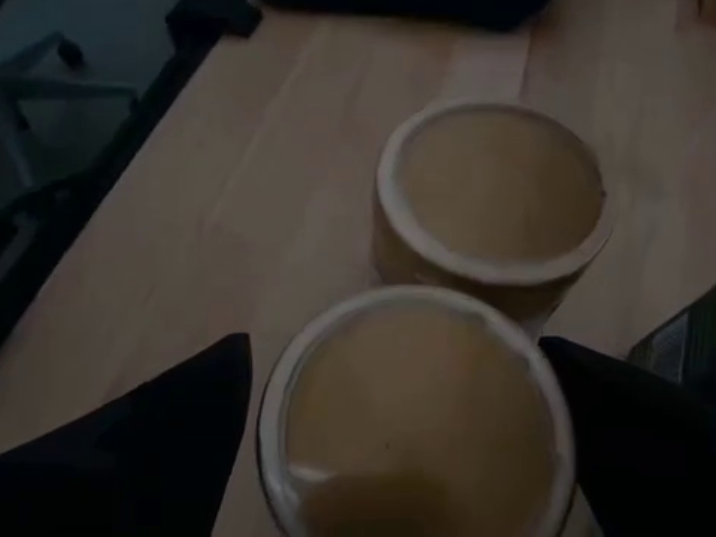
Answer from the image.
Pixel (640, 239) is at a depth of 24 centimetres.
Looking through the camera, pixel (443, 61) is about 31 centimetres away.
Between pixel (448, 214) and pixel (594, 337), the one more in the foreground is pixel (448, 214).
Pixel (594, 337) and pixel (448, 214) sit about 14 centimetres from each other.
